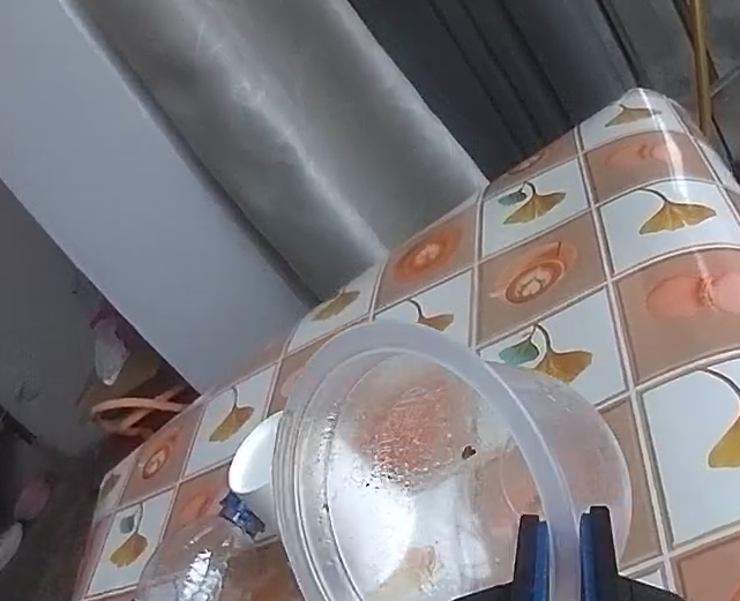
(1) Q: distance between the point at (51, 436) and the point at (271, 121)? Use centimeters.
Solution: Approximately 180.0 cm.
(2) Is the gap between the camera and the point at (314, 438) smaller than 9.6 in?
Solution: yes
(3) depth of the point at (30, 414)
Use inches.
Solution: The depth is 86.6 in.
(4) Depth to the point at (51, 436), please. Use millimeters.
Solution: Roughly 2235 mm.
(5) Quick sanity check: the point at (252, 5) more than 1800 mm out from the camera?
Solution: no
